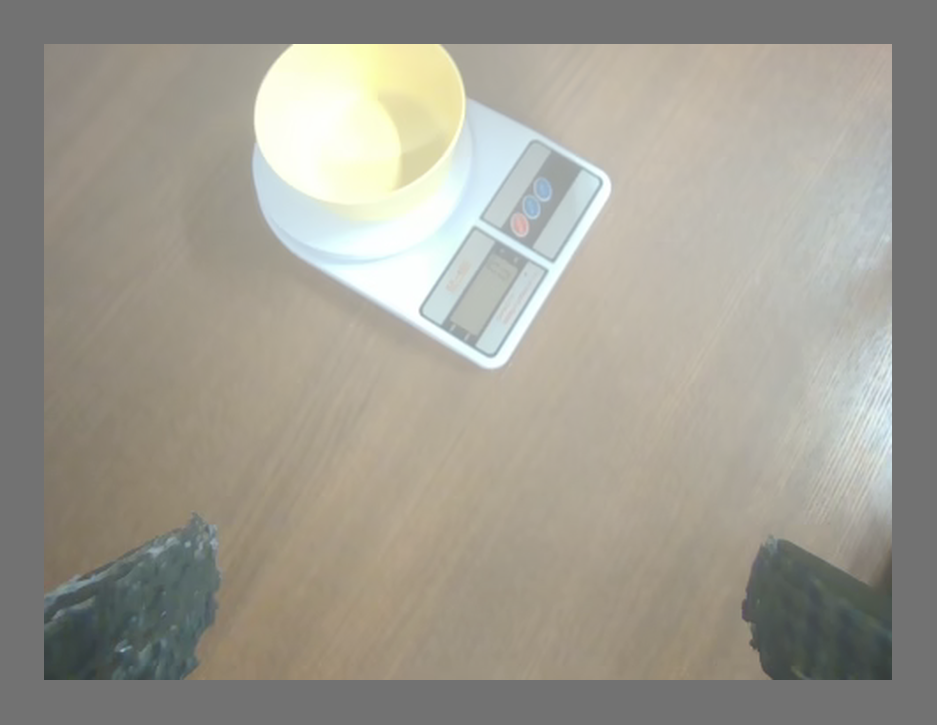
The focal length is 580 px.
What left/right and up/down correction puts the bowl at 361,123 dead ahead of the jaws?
left by 8.3 cm / up by 4.8 cm
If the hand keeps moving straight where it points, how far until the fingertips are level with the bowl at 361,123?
32.4 cm
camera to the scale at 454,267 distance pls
36.1 cm
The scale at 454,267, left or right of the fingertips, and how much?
left by 2.3 cm
